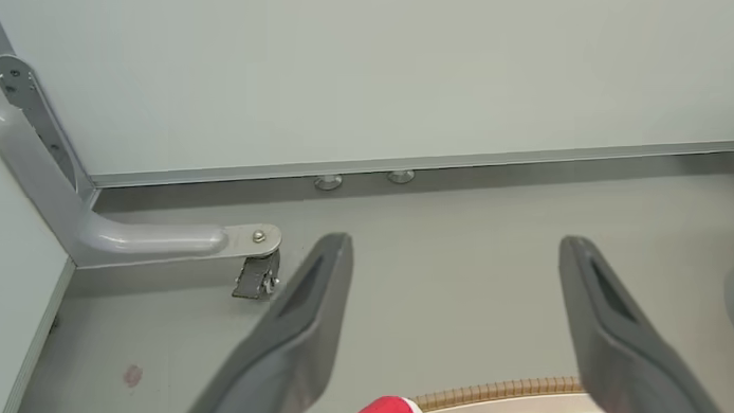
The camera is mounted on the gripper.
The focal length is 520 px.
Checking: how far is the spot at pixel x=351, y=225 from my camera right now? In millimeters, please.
703 mm.

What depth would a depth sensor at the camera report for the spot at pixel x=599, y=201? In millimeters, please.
718 mm.

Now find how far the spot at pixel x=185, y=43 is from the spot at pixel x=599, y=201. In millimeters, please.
570 mm.

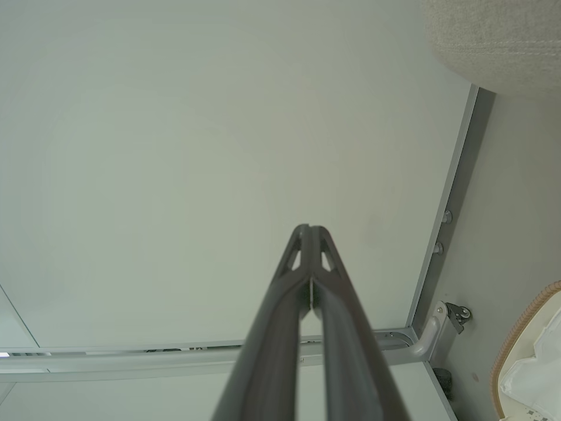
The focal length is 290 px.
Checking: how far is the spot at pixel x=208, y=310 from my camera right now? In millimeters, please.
846 mm.

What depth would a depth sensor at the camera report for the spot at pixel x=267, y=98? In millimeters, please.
582 mm.

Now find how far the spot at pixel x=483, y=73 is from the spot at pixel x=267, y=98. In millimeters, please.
411 mm.

